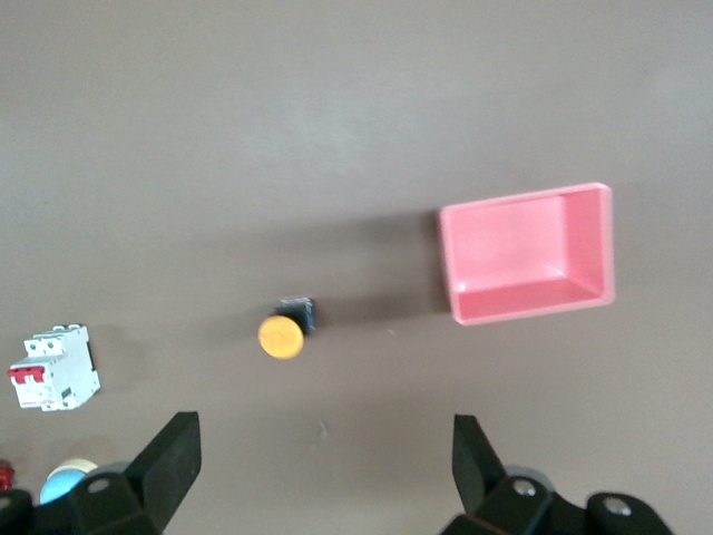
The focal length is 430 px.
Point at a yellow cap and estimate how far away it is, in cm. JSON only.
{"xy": [281, 337], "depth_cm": 39.2}
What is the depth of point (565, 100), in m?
0.419
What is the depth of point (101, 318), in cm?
46.2
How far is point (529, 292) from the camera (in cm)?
43.4
